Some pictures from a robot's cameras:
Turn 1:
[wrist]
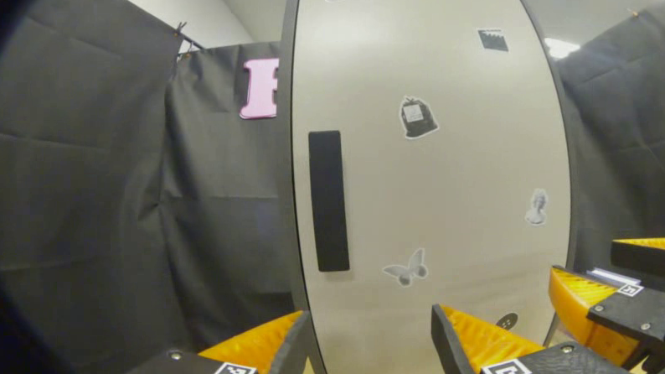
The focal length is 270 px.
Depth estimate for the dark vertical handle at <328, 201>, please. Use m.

0.263

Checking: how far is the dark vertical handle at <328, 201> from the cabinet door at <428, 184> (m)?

0.115

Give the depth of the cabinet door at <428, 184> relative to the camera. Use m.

0.286

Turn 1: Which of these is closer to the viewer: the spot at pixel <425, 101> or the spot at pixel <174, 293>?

spot at pixel <425, 101>

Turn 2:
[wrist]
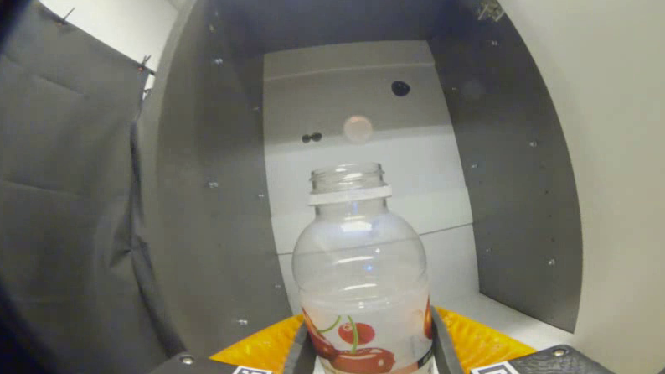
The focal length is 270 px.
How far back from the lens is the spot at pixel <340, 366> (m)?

0.091

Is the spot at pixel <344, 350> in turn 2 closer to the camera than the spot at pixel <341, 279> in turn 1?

Yes.

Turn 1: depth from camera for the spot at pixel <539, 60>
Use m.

0.276

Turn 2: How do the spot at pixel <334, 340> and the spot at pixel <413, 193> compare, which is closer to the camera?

spot at pixel <334, 340>

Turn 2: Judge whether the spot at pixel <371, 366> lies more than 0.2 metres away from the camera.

No.

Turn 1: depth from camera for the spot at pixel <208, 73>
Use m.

1.099

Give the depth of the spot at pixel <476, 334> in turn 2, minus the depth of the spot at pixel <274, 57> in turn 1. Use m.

-1.099

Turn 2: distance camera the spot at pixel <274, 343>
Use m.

0.096

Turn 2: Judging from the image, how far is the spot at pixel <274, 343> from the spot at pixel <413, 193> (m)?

0.343

